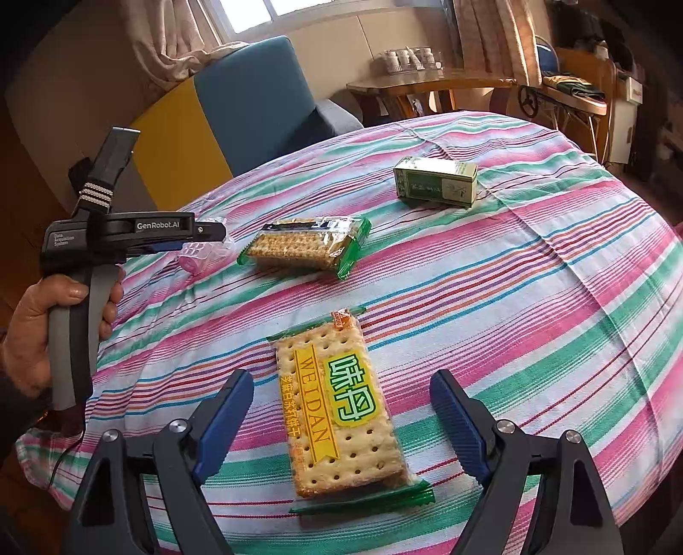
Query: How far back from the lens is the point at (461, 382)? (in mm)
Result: 113
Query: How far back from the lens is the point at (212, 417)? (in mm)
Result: 76
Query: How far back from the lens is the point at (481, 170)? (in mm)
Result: 215
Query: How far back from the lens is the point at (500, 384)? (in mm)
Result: 105
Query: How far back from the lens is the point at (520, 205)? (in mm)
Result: 173
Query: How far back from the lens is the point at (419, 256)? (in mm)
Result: 172
